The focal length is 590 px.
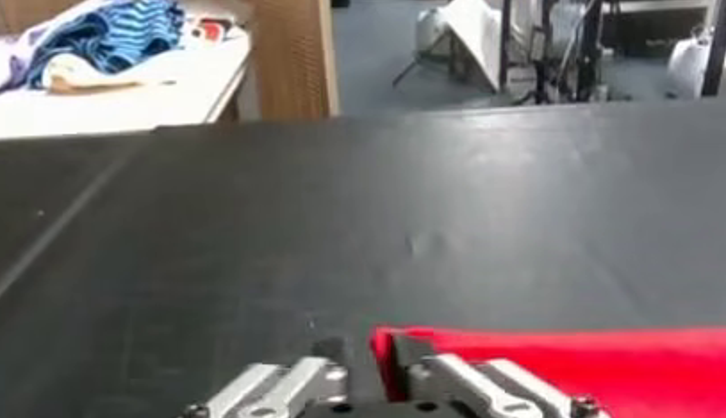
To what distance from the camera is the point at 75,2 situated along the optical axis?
1201 millimetres

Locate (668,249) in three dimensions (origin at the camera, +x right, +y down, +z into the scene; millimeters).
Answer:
(172, 23, 333)

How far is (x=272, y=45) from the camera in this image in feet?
3.588

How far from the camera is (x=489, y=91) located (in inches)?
123.14

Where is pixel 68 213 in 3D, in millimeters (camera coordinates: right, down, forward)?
(-208, 3, 408)

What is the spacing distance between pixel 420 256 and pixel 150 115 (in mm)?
388

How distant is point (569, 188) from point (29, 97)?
2.024 ft

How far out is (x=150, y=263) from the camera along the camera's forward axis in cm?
34.6

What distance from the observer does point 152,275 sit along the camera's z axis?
33.4 centimetres

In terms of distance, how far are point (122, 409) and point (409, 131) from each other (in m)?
0.333

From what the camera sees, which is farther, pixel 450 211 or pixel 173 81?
pixel 173 81

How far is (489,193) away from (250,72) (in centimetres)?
78.2

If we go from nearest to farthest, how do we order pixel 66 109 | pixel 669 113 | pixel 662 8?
pixel 669 113 → pixel 66 109 → pixel 662 8

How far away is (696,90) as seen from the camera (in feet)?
9.015

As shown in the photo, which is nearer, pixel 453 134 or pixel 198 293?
pixel 198 293

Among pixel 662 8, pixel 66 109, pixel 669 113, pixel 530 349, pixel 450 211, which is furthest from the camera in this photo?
pixel 662 8

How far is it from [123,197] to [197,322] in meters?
0.174

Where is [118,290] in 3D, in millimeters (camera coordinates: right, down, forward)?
(-136, 45, 323)

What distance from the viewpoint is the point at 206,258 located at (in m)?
0.349

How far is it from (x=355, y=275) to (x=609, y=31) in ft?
12.813

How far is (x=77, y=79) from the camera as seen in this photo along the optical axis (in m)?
0.675

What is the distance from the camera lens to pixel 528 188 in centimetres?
40.6

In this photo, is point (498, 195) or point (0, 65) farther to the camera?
point (0, 65)
